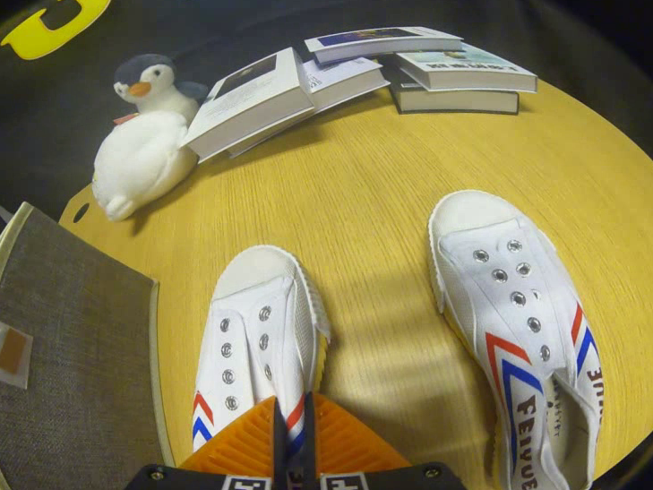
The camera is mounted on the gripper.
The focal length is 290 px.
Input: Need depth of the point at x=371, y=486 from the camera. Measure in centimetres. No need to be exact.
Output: 5 cm.
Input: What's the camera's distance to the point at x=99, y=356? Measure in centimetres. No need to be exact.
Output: 15 cm.
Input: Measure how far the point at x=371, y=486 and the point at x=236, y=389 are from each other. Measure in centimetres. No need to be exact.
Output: 10 cm.
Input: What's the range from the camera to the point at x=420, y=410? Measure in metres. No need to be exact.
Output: 0.16 m.
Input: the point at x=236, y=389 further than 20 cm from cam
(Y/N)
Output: N.
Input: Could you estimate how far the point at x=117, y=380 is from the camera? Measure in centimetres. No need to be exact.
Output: 16 cm.
